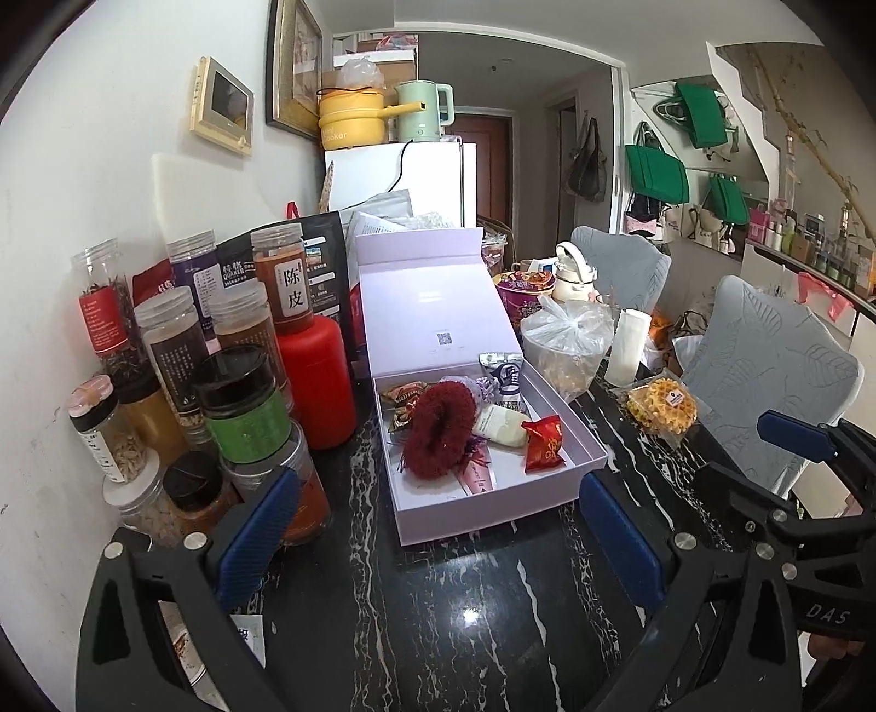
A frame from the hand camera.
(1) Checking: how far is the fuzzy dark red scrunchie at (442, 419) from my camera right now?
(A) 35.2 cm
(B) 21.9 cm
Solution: (A) 35.2 cm
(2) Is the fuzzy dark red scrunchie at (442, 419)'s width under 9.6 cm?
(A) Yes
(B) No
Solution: (A) Yes
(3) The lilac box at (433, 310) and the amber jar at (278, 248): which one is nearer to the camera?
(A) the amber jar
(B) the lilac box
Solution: (A) the amber jar
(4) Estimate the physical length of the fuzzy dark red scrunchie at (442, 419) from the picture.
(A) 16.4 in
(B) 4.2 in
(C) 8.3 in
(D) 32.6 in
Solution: (B) 4.2 in
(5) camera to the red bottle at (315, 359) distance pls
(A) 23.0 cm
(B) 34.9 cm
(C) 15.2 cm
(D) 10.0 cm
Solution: (B) 34.9 cm
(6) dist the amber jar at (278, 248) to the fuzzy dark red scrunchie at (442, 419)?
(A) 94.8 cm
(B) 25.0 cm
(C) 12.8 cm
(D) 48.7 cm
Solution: (B) 25.0 cm
